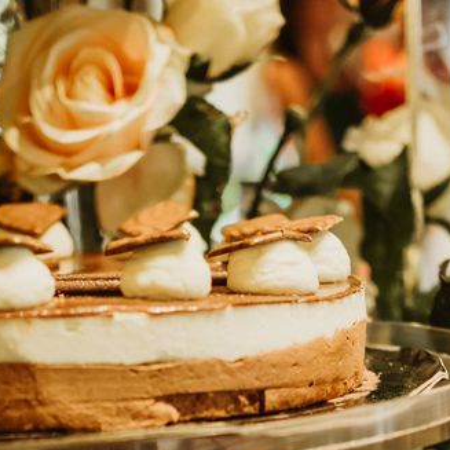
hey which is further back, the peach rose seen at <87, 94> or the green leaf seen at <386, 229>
The green leaf is the farther one.

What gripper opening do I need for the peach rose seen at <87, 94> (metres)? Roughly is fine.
About 0.08 metres across.

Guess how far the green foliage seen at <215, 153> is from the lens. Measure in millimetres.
The depth is 727 millimetres.

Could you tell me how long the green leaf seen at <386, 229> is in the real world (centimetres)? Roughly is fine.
About 8 centimetres, I think.

